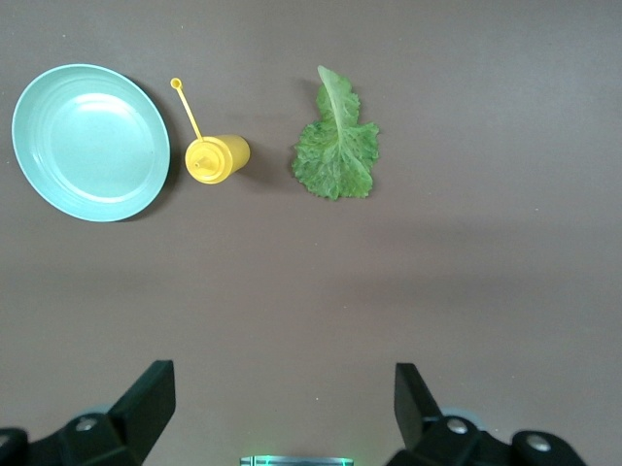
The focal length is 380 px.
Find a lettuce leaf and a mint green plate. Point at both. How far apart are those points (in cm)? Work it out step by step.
Lettuce leaf: pixel (335, 159), depth ≈ 49.7 cm
Mint green plate: pixel (91, 146), depth ≈ 49.7 cm
Difference in the image plane ≈ 32.6 cm
Depth difference = 49.7 - 49.7 = 0.0 cm
Straight-line distance = √(difference in the image plane² + depth difference²) = √(32.6² + 0.0²) = 32.6 cm
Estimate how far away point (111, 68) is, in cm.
47.9
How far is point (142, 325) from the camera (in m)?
0.574
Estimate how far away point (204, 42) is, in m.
0.473
